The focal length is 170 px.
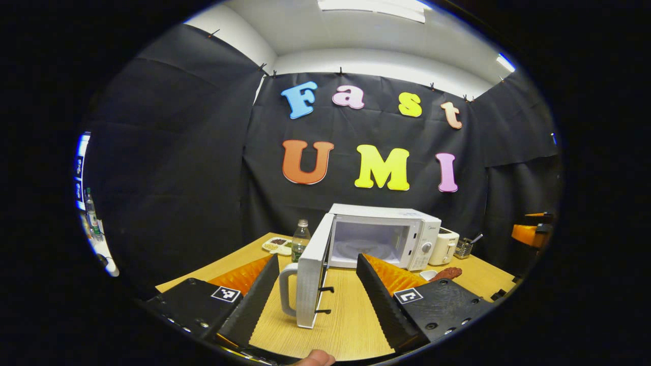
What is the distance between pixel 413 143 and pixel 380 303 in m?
1.07

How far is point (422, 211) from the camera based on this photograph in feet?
2.79

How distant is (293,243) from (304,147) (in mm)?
665

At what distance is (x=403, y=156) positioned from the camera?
90.7 centimetres

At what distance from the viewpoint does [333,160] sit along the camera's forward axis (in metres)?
0.94

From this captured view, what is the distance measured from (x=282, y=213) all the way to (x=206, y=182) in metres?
0.48

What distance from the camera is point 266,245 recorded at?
628mm

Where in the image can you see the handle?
(286, 295)

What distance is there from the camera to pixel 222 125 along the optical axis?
704 millimetres

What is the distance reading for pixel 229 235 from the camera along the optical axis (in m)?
0.78

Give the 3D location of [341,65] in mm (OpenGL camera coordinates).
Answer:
(145, 1129, -991)

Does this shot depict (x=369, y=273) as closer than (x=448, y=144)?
Yes

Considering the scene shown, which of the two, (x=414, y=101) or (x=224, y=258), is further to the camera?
(x=414, y=101)

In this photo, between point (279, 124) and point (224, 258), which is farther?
point (279, 124)

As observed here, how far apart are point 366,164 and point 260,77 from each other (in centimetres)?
102.9

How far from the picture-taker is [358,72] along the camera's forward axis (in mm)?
980

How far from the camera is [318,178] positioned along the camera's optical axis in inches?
36.53

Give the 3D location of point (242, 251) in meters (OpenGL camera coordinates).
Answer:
(-0.324, -0.302, -0.541)
